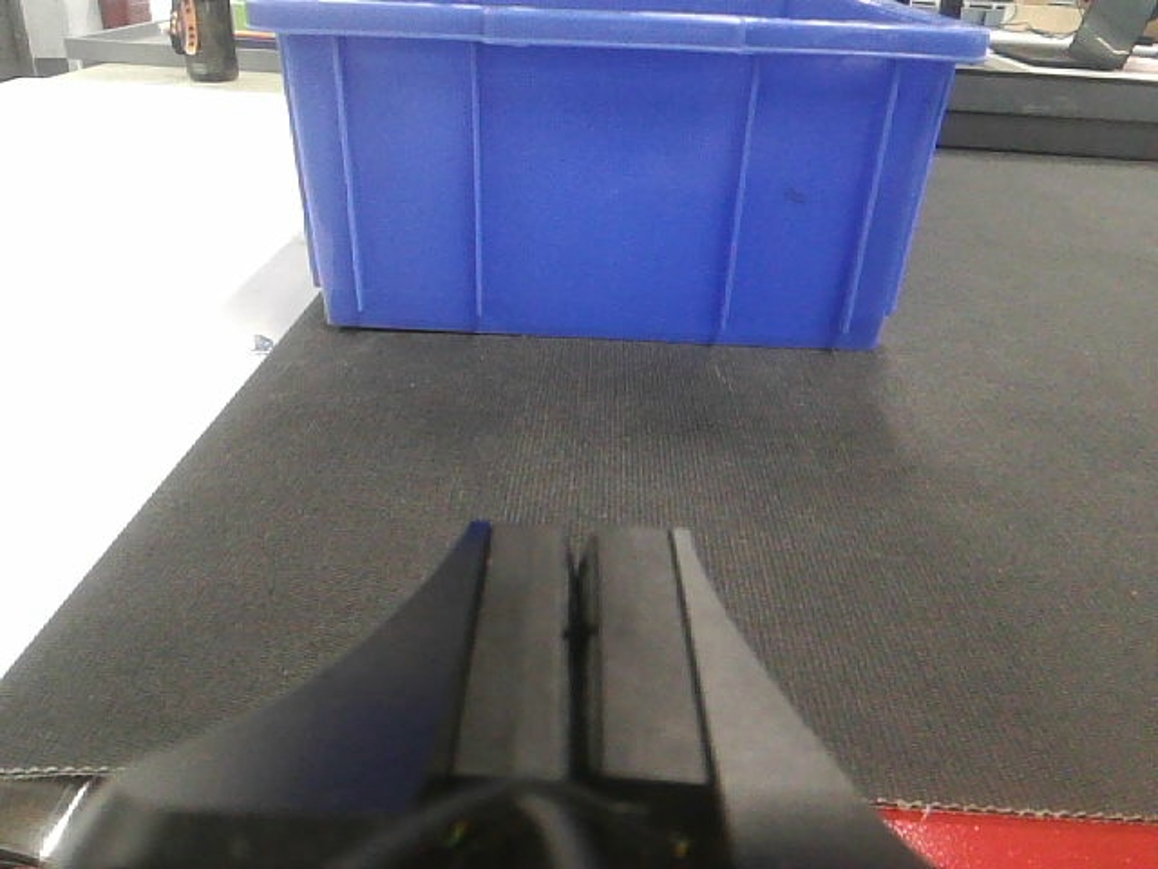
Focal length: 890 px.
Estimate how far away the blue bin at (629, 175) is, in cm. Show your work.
Physical size ≈ 31.8 cm
Opposite edges: (297, 175), (927, 175)
Size in the image = 927 - 297 = 630 px
Distance from the camera = focal length * physical size / size in the image = 890 * 31.8 / 630 = 44.9 cm
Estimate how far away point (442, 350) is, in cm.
48.4
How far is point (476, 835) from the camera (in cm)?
6.2
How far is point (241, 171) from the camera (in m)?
0.90
